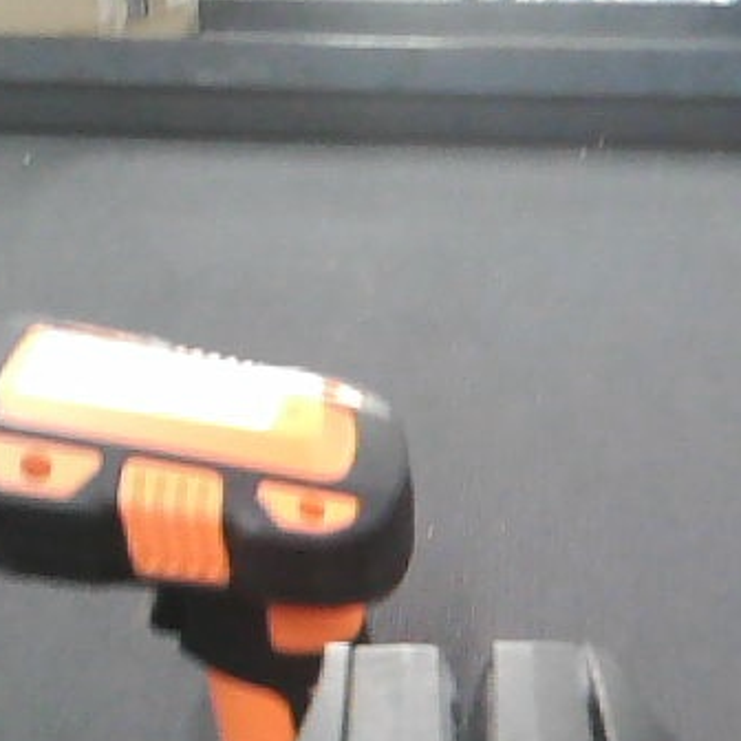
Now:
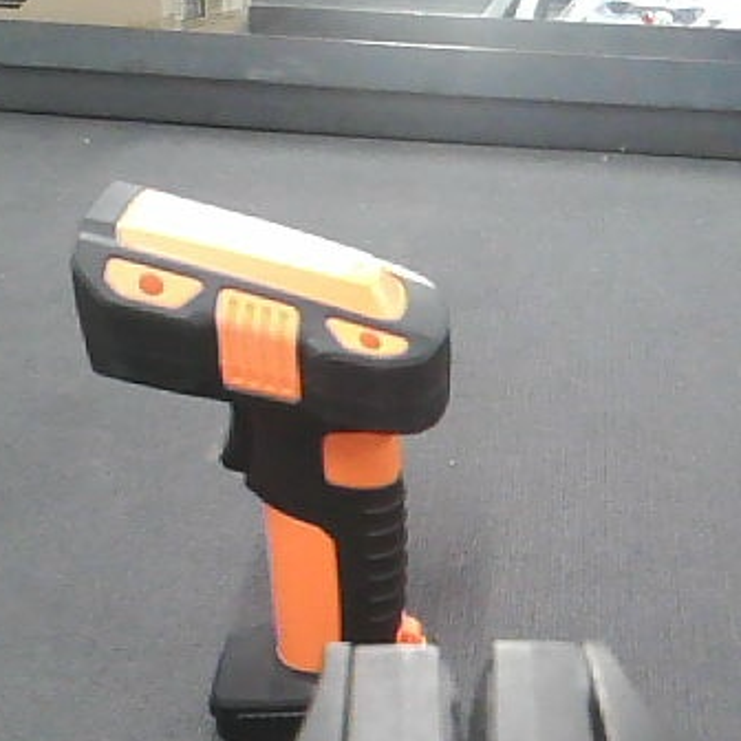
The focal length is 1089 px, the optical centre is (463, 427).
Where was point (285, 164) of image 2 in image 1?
[242, 177]
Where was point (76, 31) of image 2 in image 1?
[10, 41]
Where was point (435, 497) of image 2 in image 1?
[413, 576]
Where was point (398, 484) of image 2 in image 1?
[360, 637]
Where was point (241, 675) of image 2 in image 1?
out of view
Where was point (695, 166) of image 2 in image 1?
[679, 159]
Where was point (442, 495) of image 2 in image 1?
[420, 573]
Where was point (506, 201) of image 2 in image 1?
[479, 210]
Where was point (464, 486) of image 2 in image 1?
[444, 560]
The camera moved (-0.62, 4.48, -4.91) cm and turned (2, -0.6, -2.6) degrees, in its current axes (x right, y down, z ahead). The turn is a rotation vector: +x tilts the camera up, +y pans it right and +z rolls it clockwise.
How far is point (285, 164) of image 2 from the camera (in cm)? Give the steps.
In image 1: (242, 177)
Lens distortion: small
Without the rotation = (242, 177) rotated by (-2, 0.6, 2.6) degrees = (266, 208)
Parallax in y = 208 - 164 = 44 px
Pixels from centre = 208 - 427 = -219 px
Depth = (focal length · move down - pixels from centre · move ahead) / parallax = (1089 · 4.48 - (-219) · (-4.91)) / 44 = (4878.72 - 1075.29) / 44 = 3803.43 / 44 = 86.4 cm
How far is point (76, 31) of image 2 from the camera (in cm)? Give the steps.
In image 1: (10, 41)
Lens distortion: small
Without the rotation = (10, 41) rotated by (-2, 0.6, 2.6) degrees = (45, 65)
Parallax in y = 65 - 31 = 34 px
Pixels from centre = 65 - 427 = -362 px
Depth = (focal length · move down - pixels from centre · move ahead) / parallax = (1089 · 4.48 - (-362) · (-4.91)) / 34 = (4878.72 - 1777.42) / 34 = 3101.3 / 34 = 91.2 cm
